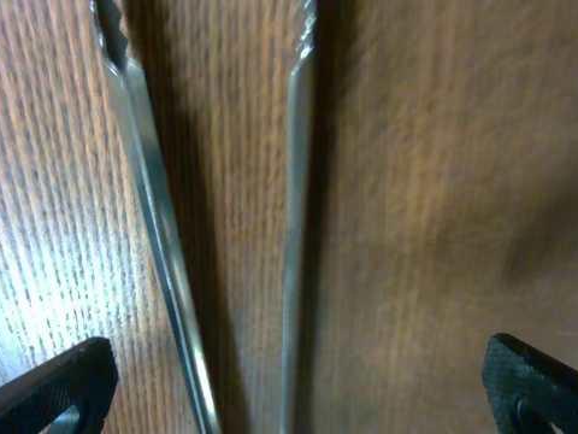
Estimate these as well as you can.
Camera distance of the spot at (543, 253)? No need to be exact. 10 cm
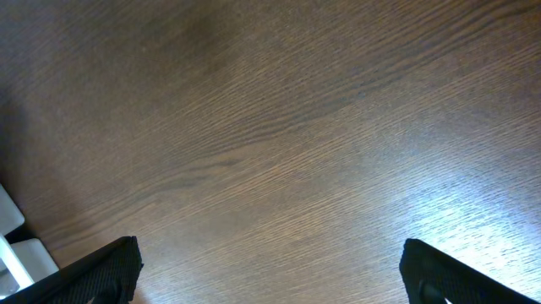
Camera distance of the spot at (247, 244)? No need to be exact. 29 cm
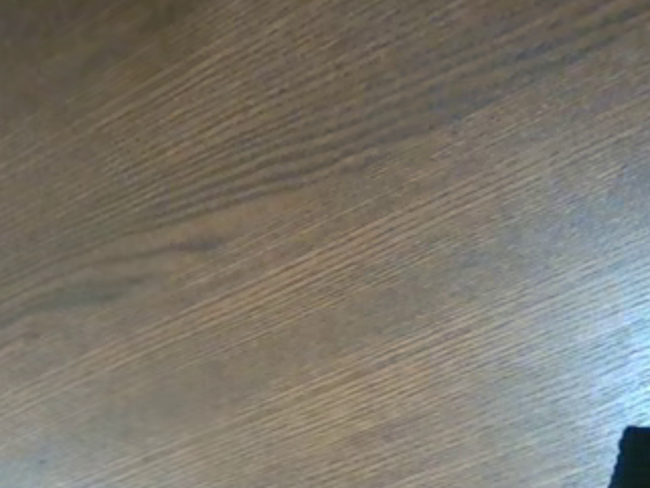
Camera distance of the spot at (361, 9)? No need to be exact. 24 cm
